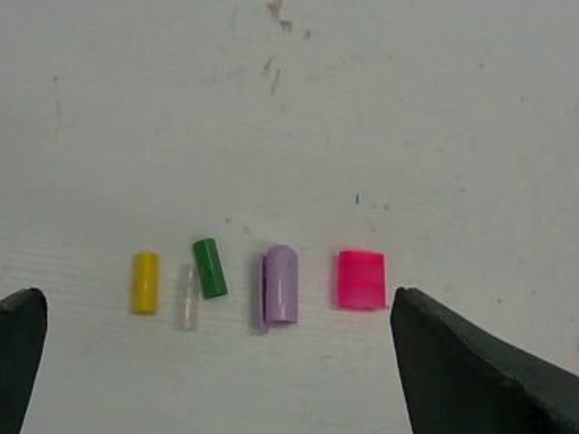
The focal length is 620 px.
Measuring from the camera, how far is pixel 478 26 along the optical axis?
418mm

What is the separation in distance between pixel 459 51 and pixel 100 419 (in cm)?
31.2

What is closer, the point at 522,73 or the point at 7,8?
the point at 7,8

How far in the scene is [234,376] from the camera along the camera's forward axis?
31.7cm

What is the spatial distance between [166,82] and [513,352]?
28.4 cm

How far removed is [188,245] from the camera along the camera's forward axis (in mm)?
328

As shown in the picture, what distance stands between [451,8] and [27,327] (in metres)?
0.369

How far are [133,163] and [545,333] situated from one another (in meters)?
0.257

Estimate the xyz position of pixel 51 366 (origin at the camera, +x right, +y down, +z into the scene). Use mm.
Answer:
(-116, 73, 295)

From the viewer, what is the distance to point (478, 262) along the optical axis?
0.370 metres

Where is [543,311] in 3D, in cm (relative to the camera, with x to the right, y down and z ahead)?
(15.0, 5.6, 37.3)

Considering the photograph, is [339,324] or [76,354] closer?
[76,354]

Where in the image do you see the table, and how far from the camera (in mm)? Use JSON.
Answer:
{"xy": [220, 2], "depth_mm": 372}

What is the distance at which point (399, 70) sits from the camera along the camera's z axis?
0.392 meters

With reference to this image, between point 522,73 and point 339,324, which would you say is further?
point 522,73

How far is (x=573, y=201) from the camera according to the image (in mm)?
399

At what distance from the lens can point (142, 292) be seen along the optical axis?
1.016 ft

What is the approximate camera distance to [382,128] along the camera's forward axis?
1.238 feet
